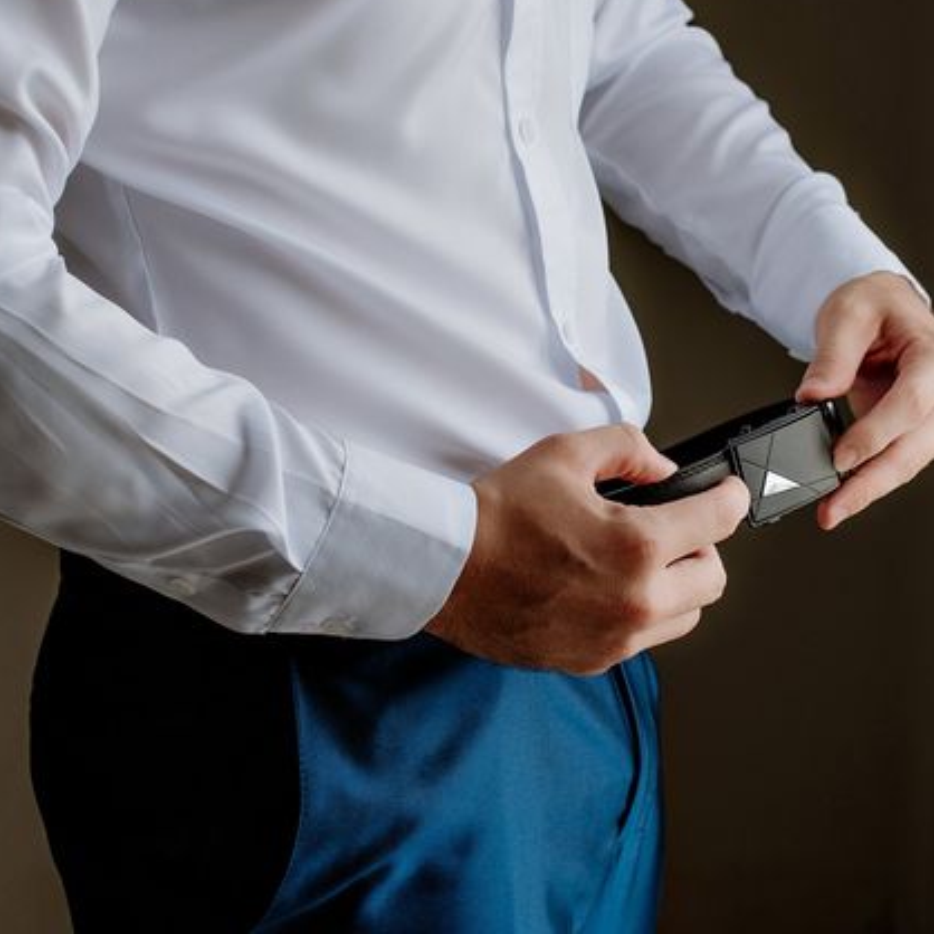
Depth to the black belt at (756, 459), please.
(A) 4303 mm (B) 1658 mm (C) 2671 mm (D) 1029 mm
D
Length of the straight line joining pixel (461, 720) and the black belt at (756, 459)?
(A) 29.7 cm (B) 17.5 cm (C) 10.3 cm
B
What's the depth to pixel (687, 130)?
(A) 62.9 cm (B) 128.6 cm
B
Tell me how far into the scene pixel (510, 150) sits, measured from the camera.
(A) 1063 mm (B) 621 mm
A
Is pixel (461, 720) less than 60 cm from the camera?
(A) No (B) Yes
A
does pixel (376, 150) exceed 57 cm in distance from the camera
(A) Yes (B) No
A
